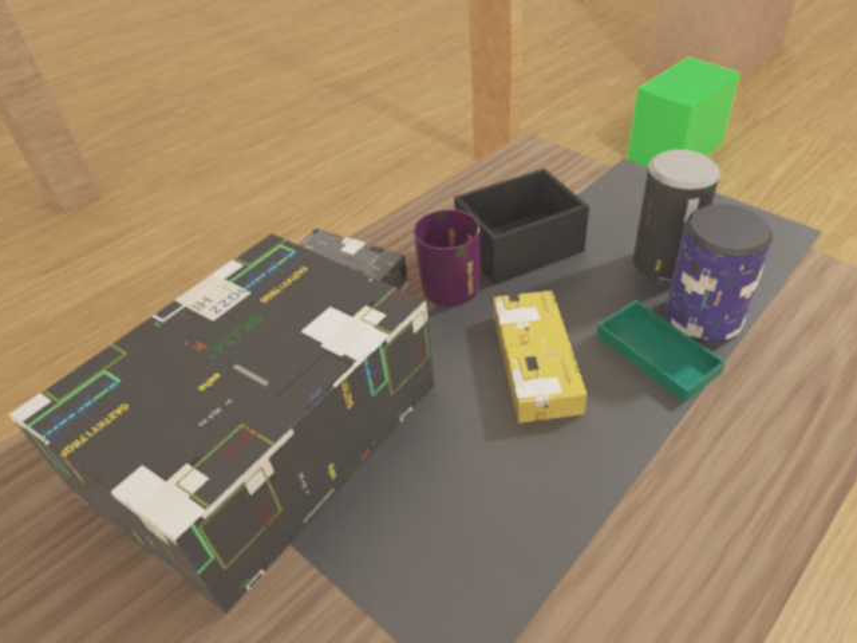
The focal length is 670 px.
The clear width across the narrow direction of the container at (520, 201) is 8 cm.
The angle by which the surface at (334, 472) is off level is 90°.
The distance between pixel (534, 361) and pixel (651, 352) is 12 cm.
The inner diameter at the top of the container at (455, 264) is 6 cm.
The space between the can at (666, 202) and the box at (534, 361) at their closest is 11 cm.
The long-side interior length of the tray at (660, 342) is 10 cm.
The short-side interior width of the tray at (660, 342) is 5 cm.
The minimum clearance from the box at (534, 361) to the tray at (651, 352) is 4 cm.
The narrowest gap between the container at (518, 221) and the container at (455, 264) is 1 cm.
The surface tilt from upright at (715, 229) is 90°.
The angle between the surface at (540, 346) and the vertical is 90°.
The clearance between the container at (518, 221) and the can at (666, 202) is 5 cm.
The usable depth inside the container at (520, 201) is 5 cm.
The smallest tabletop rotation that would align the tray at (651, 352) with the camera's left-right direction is 55°.
